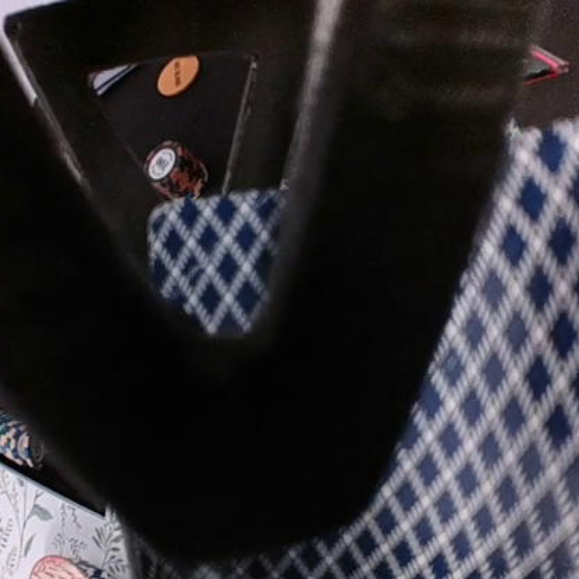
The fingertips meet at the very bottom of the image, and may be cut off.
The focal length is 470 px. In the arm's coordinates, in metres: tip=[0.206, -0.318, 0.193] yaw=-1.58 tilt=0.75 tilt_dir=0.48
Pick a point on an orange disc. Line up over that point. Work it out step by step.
Orange disc: pixel (178, 75)
Where the gripper would land: (427, 475)
Offset right in the picture ≈ -0.202 m
Offset up in the picture ≈ 0.349 m
Picture right, in the arm's axes = (cos(yaw), sin(yaw)) = (cos(-1.58), sin(-1.58)) = (-0.009, -1.000)
Picture up, in the arm's axes = (-sin(yaw), cos(yaw)) = (1.000, -0.009)
Move = offset right * picture right + offset up * picture up = -0.202 * (-0.009, -1.000) + 0.349 * (1.000, -0.009) = (0.351, 0.199) m
New position = tip + move = (0.206, -0.318) + (0.351, 0.199) = (0.557, -0.119) m
Distance to move = sqrt(0.351^2 + 0.199^2) = 0.403 m
Lined up already (within 0.02 m)? 0.403 >= 0.02, so no
